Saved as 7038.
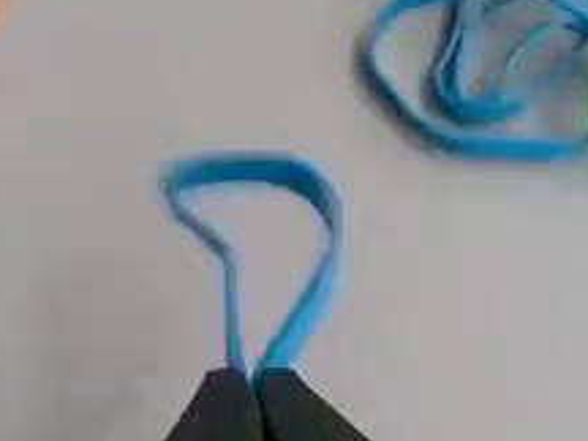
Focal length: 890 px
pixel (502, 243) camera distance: 219 mm
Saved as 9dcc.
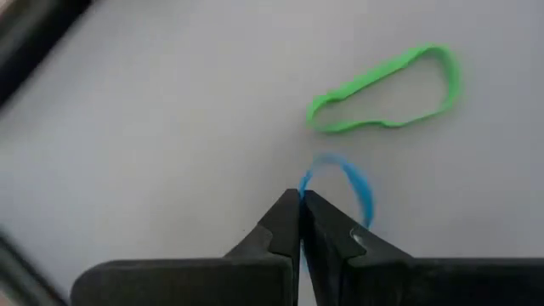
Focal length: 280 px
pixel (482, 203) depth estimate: 132 mm
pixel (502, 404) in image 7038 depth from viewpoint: 201 mm
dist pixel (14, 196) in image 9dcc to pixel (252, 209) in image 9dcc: 132 mm
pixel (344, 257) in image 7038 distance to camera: 209 mm
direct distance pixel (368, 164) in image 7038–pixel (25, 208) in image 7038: 83 mm
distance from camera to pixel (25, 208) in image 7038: 197 mm
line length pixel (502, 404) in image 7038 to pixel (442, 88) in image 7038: 80 mm
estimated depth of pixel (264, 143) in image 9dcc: 136 mm
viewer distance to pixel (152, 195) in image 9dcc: 144 mm
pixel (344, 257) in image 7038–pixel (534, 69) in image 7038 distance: 77 mm
